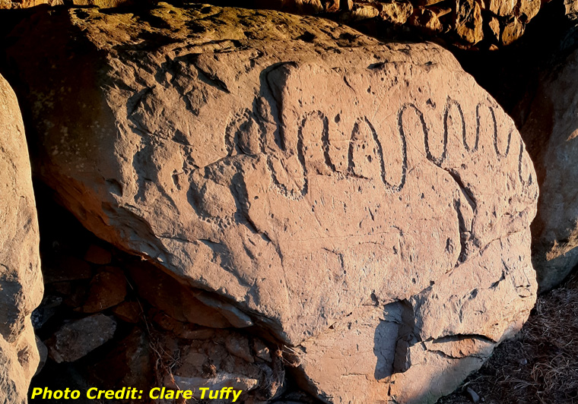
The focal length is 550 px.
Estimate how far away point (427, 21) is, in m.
2.713
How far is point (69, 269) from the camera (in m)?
1.836
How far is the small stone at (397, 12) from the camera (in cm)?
262.1
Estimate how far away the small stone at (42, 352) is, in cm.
174.8
